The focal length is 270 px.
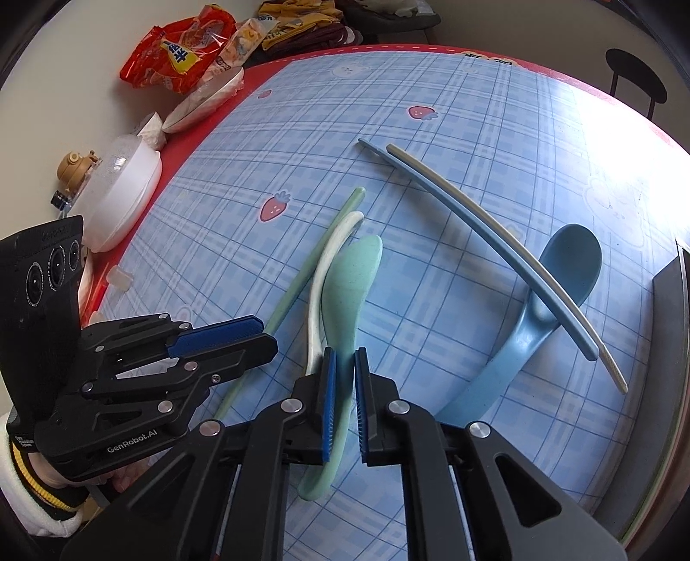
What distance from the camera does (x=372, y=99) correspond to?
0.752 feet

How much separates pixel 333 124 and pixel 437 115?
0.330ft

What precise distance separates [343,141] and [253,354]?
0.189 m

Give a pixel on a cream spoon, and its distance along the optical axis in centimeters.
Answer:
(321, 276), 14.4 centimeters

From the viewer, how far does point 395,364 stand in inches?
5.18

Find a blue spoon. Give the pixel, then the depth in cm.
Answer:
(561, 276), 10.5 cm

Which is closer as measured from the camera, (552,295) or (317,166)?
(552,295)

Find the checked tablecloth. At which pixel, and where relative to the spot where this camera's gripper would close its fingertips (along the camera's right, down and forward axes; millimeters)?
[431,87], offset (94, -250, 84)

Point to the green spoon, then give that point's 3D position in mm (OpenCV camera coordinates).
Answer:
(345, 294), at (1, 4, 129)

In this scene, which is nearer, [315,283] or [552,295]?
[552,295]

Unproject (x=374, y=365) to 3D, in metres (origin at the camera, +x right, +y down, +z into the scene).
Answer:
(0.017, 0.041, 0.135)

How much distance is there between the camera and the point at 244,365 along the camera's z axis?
0.126 metres

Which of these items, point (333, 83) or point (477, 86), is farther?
point (333, 83)

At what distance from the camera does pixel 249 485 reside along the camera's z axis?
0.045 meters

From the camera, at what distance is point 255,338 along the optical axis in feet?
0.431

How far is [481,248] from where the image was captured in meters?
0.139

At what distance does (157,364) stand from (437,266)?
237mm

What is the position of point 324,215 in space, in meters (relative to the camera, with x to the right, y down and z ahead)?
(-0.013, -0.051, 0.184)

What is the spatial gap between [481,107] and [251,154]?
9.49 inches

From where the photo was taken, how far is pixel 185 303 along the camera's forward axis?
19.8cm

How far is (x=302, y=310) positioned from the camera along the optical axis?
0.526 feet
